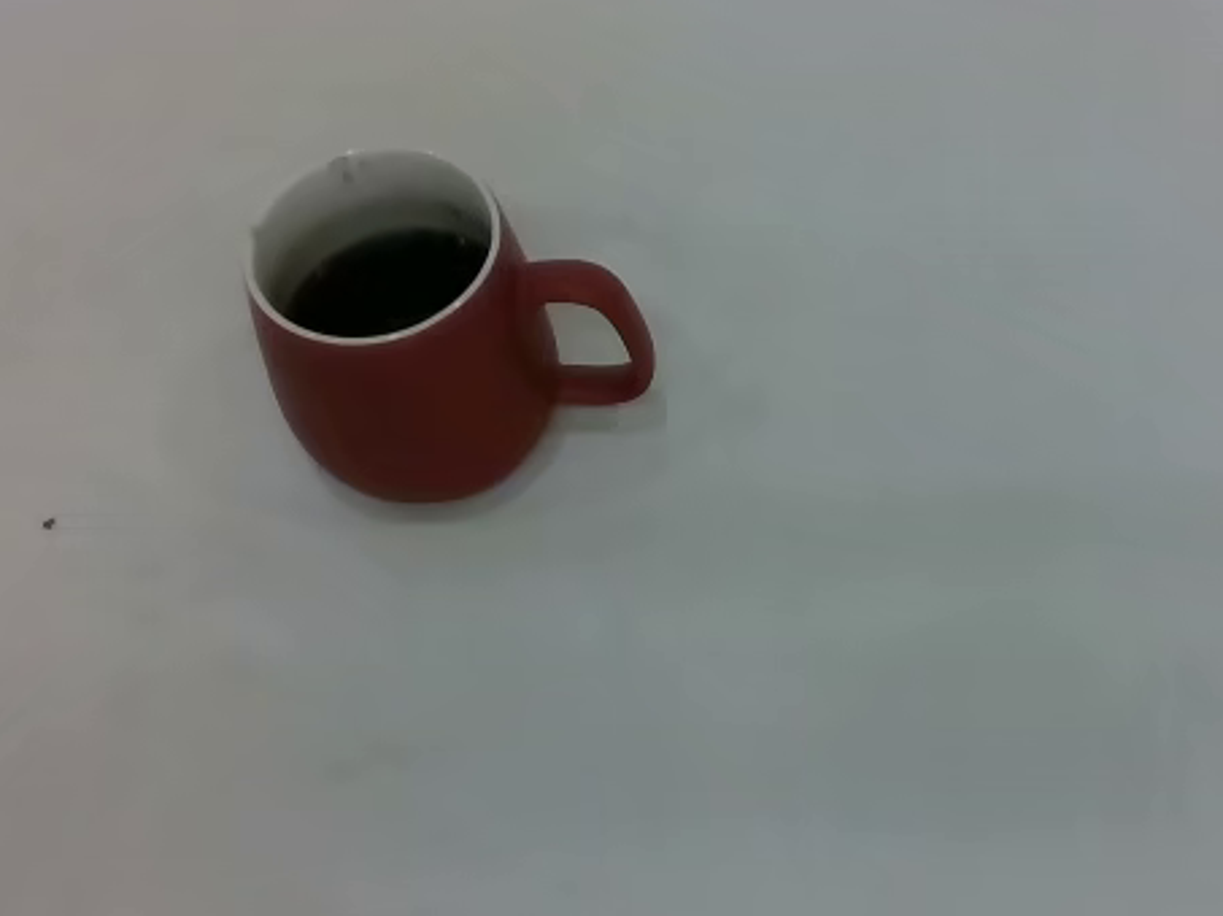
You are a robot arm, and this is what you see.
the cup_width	9.6 cm
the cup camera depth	51.9 cm
